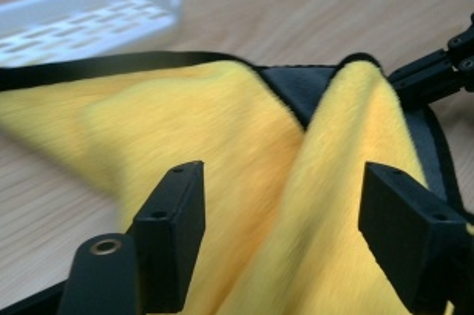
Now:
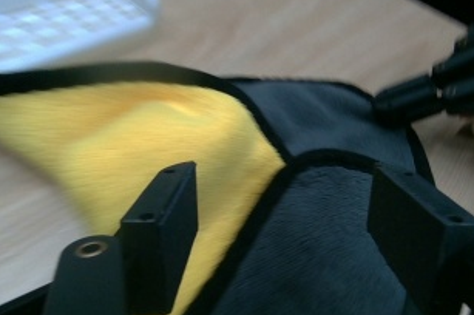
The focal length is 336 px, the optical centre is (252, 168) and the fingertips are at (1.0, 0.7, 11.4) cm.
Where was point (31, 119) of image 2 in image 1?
[49, 109]
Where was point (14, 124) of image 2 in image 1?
[34, 114]
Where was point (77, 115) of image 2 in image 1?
[93, 103]
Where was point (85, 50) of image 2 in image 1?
[110, 49]
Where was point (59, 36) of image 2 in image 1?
[87, 39]
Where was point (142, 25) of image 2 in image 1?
[165, 24]
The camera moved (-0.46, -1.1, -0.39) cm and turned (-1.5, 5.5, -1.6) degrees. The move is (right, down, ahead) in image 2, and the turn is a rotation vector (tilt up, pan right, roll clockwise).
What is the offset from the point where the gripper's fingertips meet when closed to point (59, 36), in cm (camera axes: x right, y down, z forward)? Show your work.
Same point in image 1: (87, 39)
Lens distortion: small
Corrected for the turn = (87, 39) rotated by (1.5, -5.5, 1.6) degrees = (47, 16)
Shift in y = 16 - 36 = -20 px
Pixels from centre = 16 - 168 = -152 px
Depth = (focal length · move down - pixels from centre · move ahead) / shift = (336 · (-1.1) - (-152) · (-0.39)) / (-20) = (-369.6 - 59.28) / (-20) = -428.88 / (-20) = 21.4 cm
Right of the camera = (x - centre x) · depth / focal length = (59 - 252) · 21.4 / 336 = -12.3 cm
Down from the camera = (y - centre y) · depth / focal length = (36 - 168) · 21.4 / 336 = -8.4 cm
Offset = (right, down, depth) - fingertips = (-12.3, -8.4, 21.4) - (1.0, 0.7, 11.4) = (-13.3, -9.1, 10.0) cm
Between the fingers? no
